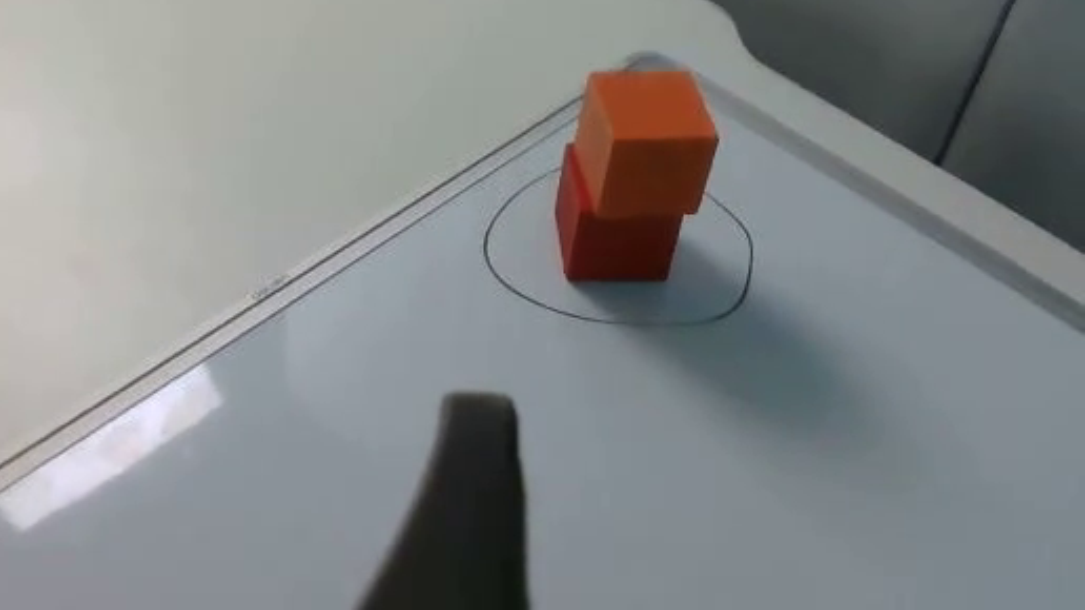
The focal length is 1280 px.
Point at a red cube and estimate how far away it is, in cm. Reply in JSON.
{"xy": [612, 238], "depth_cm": 61.1}
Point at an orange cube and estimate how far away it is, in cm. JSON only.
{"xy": [648, 144], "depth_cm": 56.6}
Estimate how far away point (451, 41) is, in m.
0.784
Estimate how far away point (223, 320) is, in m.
0.603
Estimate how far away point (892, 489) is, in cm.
55.5
